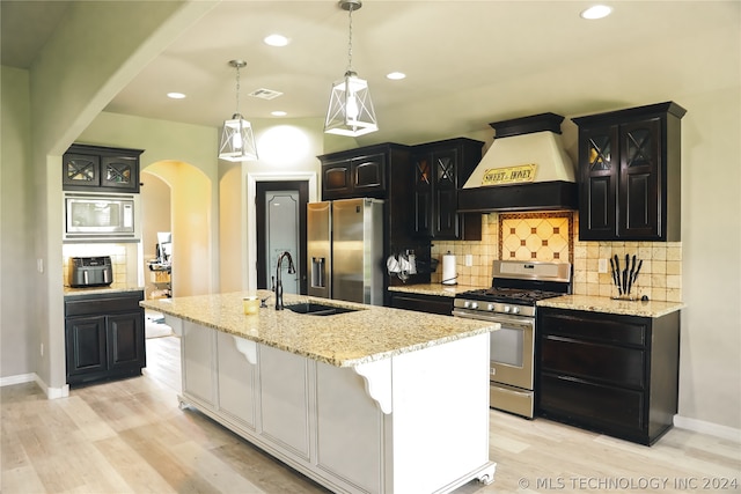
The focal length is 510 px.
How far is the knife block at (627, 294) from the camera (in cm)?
401.6
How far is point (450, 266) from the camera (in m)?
5.188
